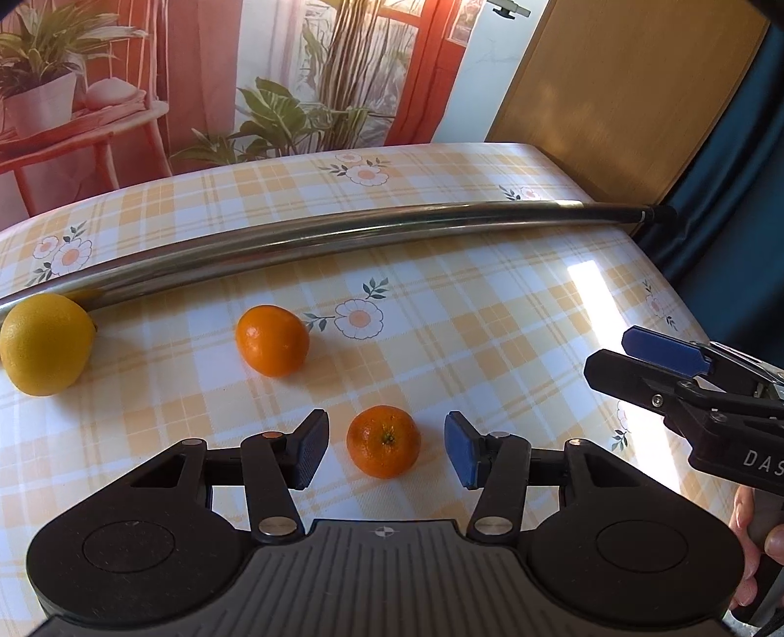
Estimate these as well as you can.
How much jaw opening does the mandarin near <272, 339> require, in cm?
4
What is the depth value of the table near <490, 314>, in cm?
25
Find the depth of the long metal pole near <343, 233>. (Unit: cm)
23
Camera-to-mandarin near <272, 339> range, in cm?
18
